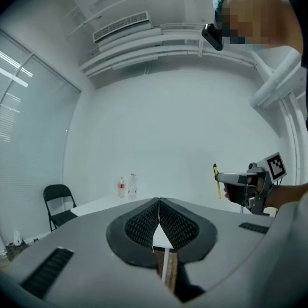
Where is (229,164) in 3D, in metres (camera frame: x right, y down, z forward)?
(0.849, 0.113, 0.826)

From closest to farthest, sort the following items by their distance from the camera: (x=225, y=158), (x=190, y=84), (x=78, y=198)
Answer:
(x=225, y=158) < (x=190, y=84) < (x=78, y=198)

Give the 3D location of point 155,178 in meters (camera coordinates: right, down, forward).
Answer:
(0.016, 0.276, 1.003)

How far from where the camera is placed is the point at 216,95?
0.97 meters

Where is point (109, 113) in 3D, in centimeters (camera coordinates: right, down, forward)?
(-73.0, -65.6, 132.4)

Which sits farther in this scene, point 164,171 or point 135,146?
point 135,146

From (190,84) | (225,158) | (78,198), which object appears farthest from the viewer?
(78,198)

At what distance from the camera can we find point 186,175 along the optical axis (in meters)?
0.93

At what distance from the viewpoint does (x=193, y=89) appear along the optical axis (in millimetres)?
1059

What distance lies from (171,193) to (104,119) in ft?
4.80

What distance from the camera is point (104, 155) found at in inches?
47.59

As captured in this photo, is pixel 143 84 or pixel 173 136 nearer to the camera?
pixel 173 136

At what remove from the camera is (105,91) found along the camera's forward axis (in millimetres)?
1470

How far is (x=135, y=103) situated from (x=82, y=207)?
1.40 metres

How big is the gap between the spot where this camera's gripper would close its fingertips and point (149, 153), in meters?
0.95

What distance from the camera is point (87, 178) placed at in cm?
123.1

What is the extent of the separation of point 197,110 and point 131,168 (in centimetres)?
108.7

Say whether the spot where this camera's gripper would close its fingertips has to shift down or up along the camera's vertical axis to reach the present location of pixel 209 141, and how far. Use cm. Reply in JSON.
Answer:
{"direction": "up", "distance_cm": 20.0}

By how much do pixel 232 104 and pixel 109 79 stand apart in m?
2.33

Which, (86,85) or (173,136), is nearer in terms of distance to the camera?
(173,136)

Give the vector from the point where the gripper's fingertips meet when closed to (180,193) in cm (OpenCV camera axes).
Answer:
(26.8, 38.4, 80.5)

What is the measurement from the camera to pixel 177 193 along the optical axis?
921mm

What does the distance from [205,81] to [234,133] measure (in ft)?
2.96

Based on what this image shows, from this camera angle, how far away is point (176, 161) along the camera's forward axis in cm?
97.6

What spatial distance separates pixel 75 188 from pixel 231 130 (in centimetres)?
246.5

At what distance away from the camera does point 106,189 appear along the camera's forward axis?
112.5 cm

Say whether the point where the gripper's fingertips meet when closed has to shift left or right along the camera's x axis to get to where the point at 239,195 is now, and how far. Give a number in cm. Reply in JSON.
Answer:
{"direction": "right", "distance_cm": 24.0}
